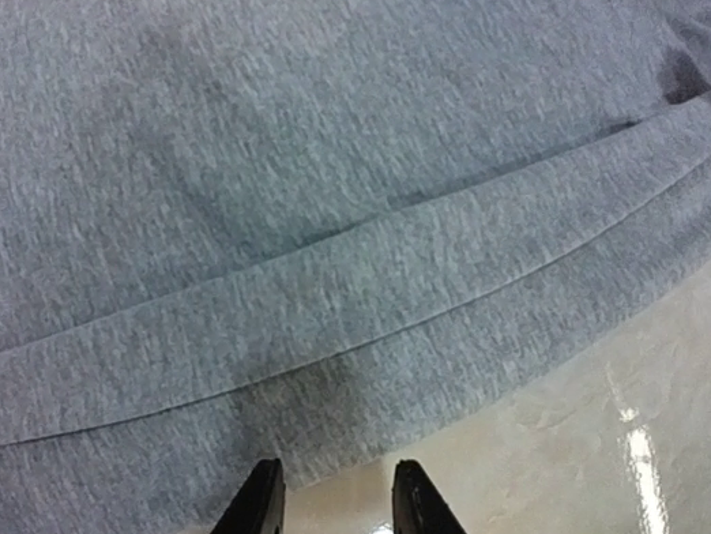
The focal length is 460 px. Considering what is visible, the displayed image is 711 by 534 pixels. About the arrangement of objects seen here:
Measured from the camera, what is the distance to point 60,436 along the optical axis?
12.3 centimetres

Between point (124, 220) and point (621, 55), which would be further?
point (621, 55)

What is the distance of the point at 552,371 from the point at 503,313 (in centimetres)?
2.9

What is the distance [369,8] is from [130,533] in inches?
8.11

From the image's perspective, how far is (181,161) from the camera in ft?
0.462

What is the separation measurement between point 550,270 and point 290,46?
0.401ft

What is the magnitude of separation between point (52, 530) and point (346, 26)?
21.0 cm

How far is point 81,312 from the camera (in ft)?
0.429

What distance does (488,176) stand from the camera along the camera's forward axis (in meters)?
0.158

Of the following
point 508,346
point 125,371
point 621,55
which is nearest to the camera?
point 125,371

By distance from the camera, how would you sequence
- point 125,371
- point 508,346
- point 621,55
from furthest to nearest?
point 621,55 > point 508,346 > point 125,371

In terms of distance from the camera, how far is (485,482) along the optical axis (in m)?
0.142

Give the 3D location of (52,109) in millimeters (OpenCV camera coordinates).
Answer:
(-110, -56, 136)

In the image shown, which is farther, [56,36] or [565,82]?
[565,82]

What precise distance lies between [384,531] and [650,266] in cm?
14.0

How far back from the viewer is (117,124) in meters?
0.139

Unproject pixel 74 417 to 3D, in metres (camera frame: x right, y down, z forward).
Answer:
(-0.089, 0.049, 0.124)

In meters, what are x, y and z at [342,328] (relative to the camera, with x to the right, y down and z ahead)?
(-0.004, 0.019, 0.141)

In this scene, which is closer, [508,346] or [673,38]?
[508,346]

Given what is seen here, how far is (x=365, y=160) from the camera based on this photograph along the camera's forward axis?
150mm

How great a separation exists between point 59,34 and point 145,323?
12.1 centimetres

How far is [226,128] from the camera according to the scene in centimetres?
14.5

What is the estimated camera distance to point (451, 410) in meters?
0.143
